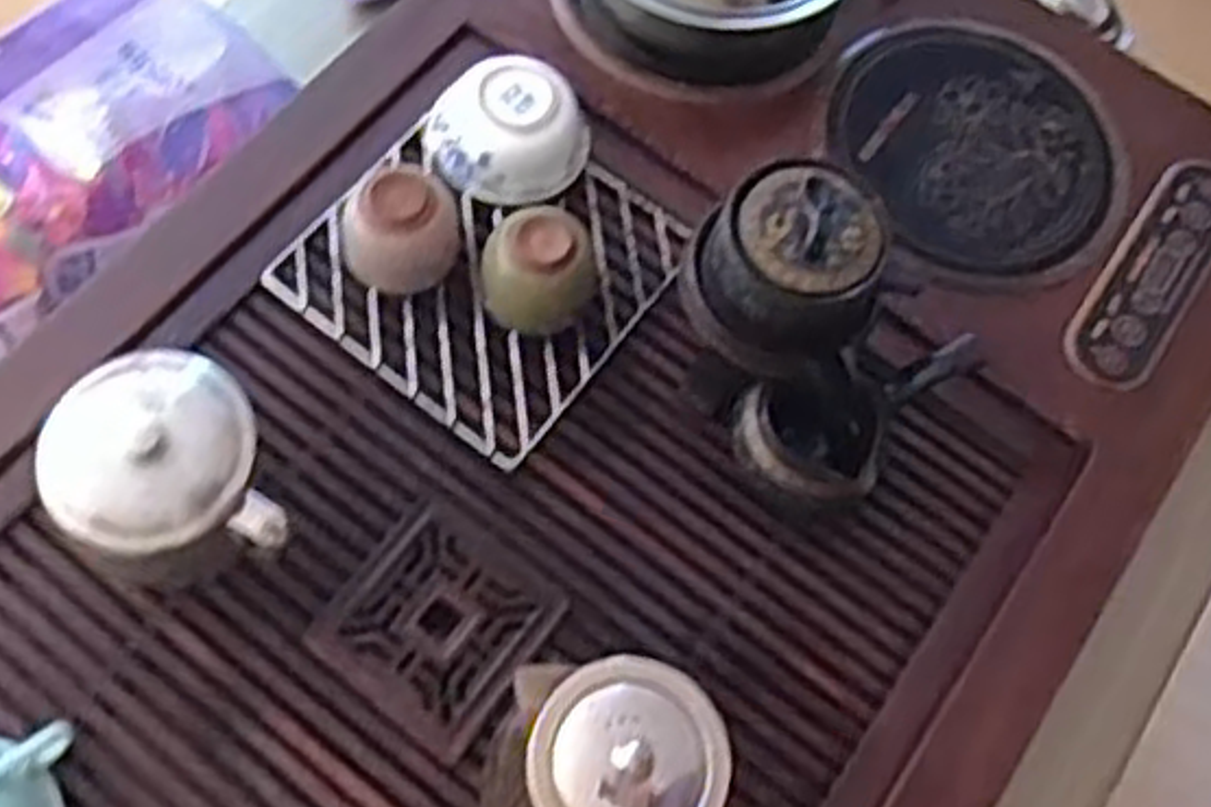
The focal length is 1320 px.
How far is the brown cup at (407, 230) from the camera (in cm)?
75.2
